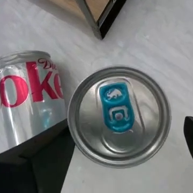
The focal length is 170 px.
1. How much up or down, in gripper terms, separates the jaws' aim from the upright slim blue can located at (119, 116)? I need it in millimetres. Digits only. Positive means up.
16
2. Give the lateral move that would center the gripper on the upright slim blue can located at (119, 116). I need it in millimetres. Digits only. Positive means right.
-9
